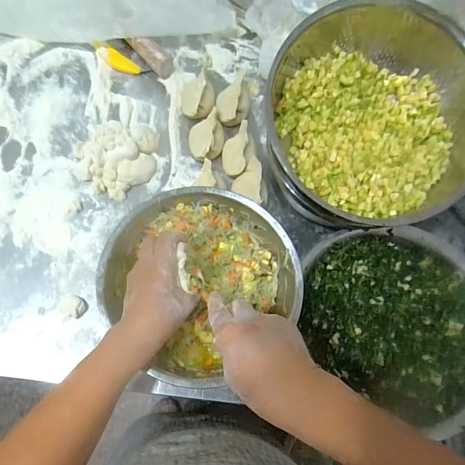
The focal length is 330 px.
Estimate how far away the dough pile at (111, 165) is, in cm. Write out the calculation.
Endpoints: (74, 167), (156, 167)
Physical size ≈ 13.8 cm
Apparent size = 156 - 74 = 82 px
Depth = focal length · physical size / apparent size = 330 · 13.8 / 82 = 55.5 cm
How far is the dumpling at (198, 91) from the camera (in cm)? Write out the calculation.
Endpoints: (202, 68), (202, 118)
Physical size ≈ 8.8 cm
Apparent size = 118 - 68 = 50 px
Depth = focal length · physical size / apparent size = 330 · 8.8 / 50 = 58.1 cm
